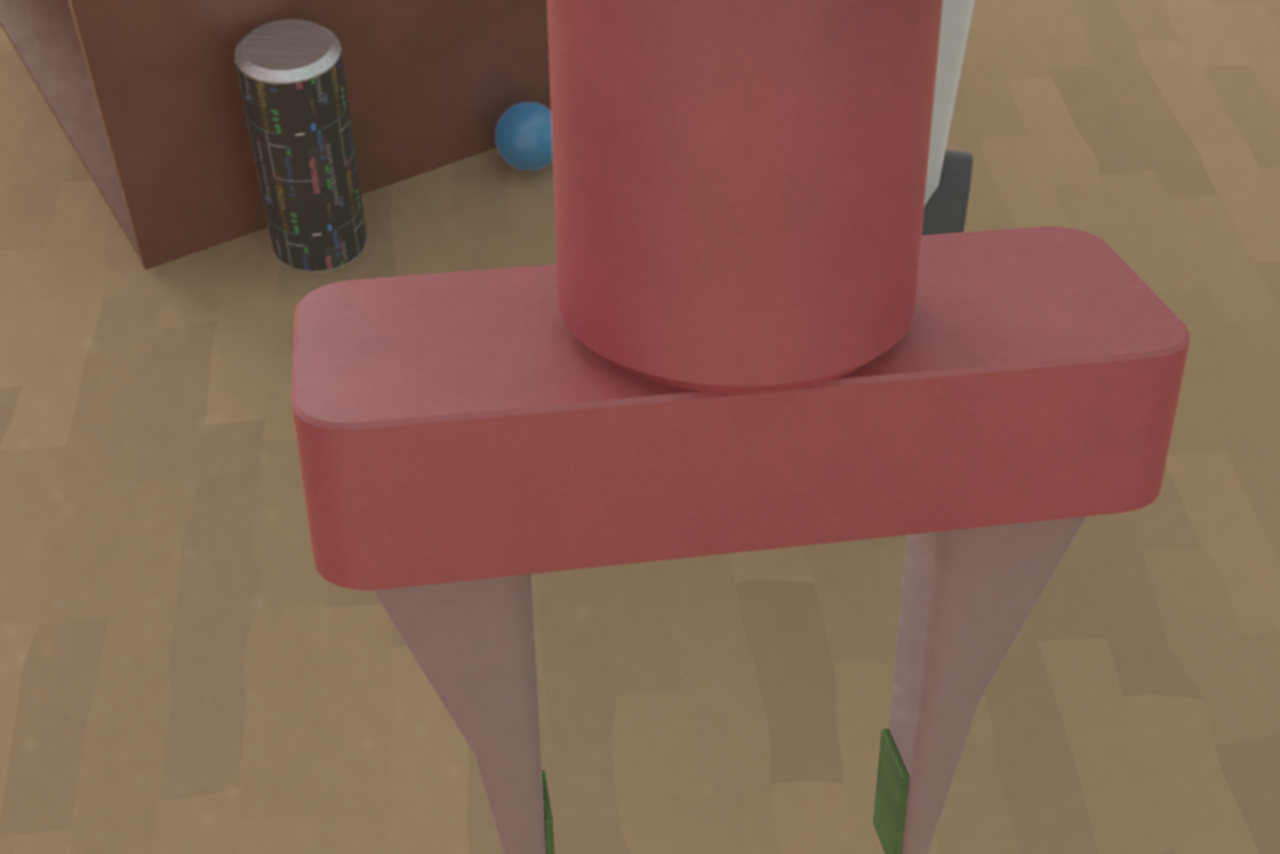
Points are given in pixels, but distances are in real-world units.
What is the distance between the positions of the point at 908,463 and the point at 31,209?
80.0 cm

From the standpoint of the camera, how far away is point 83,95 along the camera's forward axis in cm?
99.7

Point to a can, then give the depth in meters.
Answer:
(303, 144), 0.830 meters

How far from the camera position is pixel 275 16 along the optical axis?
0.837m

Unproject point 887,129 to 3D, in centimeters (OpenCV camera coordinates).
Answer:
(3.3, -4.0, 21.8)

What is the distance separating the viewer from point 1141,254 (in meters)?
0.921

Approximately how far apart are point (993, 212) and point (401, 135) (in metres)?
0.347

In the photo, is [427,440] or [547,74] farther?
[547,74]

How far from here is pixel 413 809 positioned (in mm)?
674

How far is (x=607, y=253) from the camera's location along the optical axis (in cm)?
22.8

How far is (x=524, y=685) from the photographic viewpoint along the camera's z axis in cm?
27.5

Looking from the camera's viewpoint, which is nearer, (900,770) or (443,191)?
(900,770)

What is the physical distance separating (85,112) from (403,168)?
0.677 ft

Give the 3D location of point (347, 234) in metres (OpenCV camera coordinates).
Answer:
(-0.160, -0.105, 0.885)

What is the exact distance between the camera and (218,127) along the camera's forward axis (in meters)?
0.863

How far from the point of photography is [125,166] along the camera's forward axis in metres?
0.848

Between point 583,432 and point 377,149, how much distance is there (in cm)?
72.8

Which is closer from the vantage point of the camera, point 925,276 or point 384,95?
point 925,276
